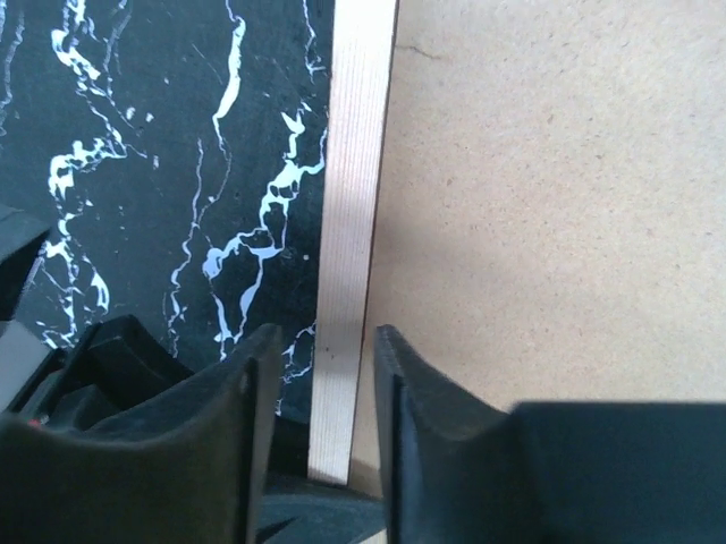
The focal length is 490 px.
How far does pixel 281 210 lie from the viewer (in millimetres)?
262

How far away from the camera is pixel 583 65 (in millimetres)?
193

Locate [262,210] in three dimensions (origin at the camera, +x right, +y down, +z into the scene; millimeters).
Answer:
(-54, -33, 265)

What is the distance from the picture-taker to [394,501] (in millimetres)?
108

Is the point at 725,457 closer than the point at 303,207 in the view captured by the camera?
Yes

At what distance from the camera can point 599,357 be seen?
0.239 m

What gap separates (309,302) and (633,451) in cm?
25.2

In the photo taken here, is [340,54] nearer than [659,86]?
Yes

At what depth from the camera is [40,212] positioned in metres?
0.301

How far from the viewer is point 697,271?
0.213 m

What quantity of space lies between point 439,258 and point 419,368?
136mm

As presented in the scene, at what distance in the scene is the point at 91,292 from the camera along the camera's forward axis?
12.38 inches

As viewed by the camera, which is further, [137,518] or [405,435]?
[405,435]

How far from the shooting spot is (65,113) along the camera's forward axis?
27.1cm

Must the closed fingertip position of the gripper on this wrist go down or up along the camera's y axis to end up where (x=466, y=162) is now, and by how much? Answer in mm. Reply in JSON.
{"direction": "up", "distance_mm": 67}

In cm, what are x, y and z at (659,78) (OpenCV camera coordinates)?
(11.3, -7.4, 18.9)

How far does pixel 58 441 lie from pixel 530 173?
20.5 centimetres

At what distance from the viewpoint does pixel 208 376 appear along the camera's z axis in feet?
0.323

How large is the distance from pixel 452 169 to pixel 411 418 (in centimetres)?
15.8

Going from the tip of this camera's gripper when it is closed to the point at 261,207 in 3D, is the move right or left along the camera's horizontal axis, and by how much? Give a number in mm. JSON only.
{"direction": "left", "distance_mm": 43}

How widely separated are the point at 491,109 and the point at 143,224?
0.666 ft

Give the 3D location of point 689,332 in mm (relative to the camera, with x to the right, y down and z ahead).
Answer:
(148, 28, 226)

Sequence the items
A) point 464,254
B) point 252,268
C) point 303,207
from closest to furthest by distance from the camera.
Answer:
point 464,254 < point 303,207 < point 252,268

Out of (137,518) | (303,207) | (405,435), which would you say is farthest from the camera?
(303,207)

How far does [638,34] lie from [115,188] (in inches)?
10.55

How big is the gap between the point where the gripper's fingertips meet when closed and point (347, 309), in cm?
1.5

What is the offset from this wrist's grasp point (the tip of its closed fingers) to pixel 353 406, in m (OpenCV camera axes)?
(0.008, 0.030, 0.031)
